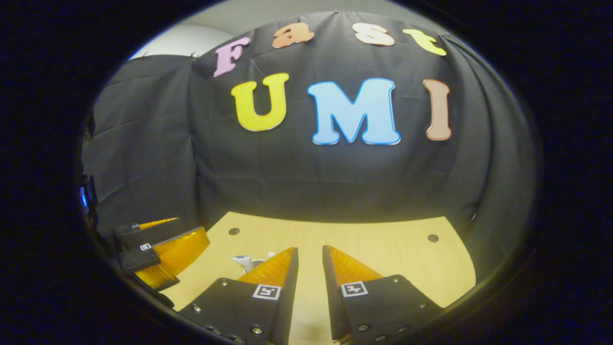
The distance from the camera to point column 313, row 99 is 537 mm.
Measured from the camera, point column 225, row 194 is 857 mm away.
From point column 225, row 194 to point column 406, row 253 it is 996 mm.
From where the picture was taken, point column 399, row 180 is about 574 mm away.
